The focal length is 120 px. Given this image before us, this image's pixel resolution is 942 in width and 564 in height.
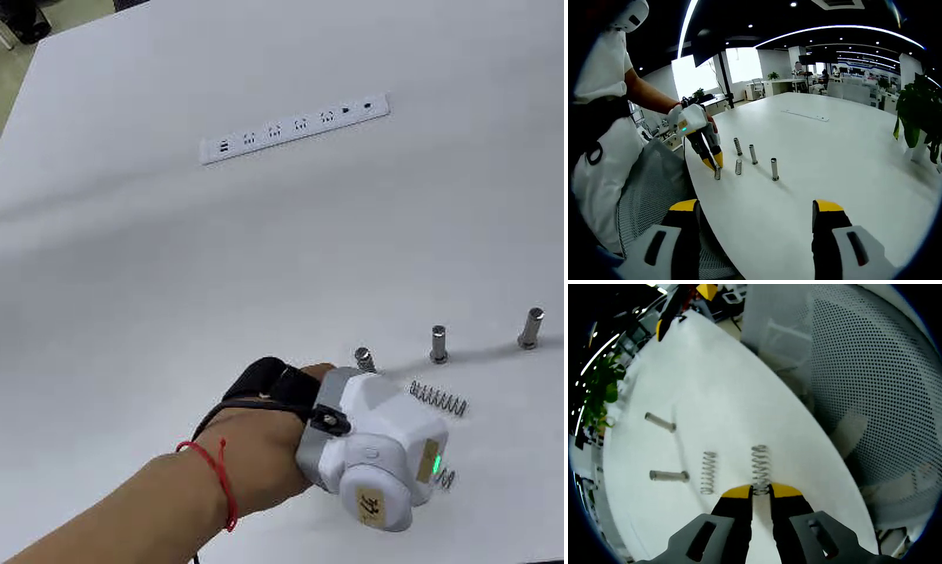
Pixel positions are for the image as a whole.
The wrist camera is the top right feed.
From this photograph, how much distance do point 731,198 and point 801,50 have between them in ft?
20.663

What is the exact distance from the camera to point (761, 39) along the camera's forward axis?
3.743 m

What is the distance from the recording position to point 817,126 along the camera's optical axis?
1.556 feet

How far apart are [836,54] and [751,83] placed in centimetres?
355.9

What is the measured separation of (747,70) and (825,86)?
3.348 m

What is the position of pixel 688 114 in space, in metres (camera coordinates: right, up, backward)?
(-0.155, 0.070, -0.242)

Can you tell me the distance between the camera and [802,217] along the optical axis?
18.6 centimetres

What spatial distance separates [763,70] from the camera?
16.851ft

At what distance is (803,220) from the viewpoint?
0.180 metres

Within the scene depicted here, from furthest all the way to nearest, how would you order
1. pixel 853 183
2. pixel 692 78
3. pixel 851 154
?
pixel 692 78
pixel 851 154
pixel 853 183

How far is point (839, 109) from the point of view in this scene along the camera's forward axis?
629mm

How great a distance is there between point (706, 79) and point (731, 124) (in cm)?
441.3

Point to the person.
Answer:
(603,116)

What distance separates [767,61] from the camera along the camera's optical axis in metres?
5.015

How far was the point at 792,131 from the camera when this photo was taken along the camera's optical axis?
1.551 feet

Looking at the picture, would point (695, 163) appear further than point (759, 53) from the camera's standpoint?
No

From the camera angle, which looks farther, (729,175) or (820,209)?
(729,175)

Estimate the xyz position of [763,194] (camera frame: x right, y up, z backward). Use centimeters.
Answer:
(1.5, -10.6, -25.1)
